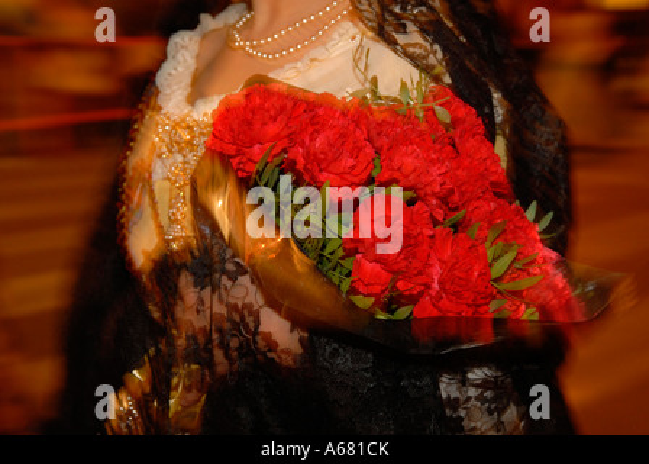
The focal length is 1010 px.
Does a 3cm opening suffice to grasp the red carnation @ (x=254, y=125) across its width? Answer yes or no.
No.

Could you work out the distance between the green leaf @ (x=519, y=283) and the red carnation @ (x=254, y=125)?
27.6cm.

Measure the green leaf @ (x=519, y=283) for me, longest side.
4.1cm.

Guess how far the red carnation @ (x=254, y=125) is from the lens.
90.5cm.

